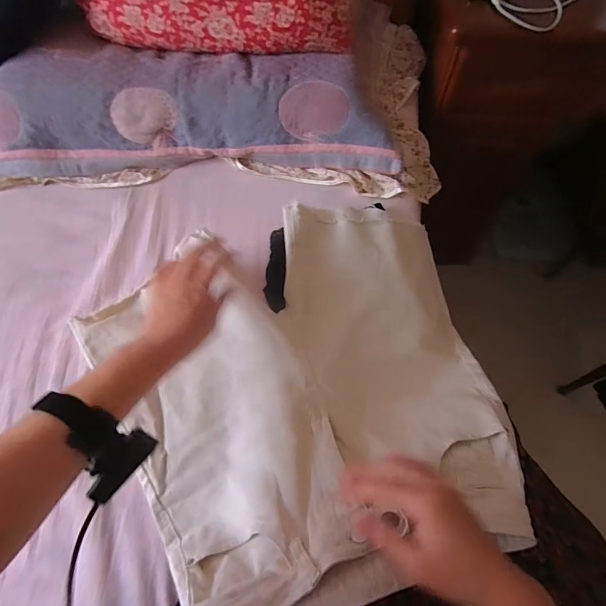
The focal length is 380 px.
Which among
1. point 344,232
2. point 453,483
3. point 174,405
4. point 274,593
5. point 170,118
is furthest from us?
point 170,118

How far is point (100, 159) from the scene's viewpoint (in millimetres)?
685

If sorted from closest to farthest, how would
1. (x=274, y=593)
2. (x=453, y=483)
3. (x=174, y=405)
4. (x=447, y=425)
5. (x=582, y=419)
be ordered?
1. (x=274, y=593)
2. (x=453, y=483)
3. (x=447, y=425)
4. (x=174, y=405)
5. (x=582, y=419)

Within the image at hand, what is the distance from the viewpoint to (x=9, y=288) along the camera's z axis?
60.4 centimetres

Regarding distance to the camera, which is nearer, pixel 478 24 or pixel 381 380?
pixel 381 380

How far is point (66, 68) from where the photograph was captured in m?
0.659

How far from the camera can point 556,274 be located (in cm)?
137.3

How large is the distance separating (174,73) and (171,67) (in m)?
0.018

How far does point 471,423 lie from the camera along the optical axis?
455 millimetres

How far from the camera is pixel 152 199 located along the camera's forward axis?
2.205 ft

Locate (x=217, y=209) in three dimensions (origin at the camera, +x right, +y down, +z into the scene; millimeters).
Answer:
(-138, -156, 658)

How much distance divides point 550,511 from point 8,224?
896 mm

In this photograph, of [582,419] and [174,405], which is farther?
[582,419]

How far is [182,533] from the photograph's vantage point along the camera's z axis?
0.457 m

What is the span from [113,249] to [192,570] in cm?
46.4

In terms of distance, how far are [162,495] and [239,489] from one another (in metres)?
0.094

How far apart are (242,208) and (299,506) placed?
46.1cm

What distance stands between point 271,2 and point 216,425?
63.2cm

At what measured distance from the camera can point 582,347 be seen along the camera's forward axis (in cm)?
145.6

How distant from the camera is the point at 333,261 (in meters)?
0.565

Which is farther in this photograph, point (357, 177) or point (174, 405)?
point (357, 177)

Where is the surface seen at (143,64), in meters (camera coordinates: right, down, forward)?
(-0.260, -0.395, 0.667)

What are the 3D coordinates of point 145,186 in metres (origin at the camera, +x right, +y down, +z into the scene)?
(-0.264, -0.198, 0.683)
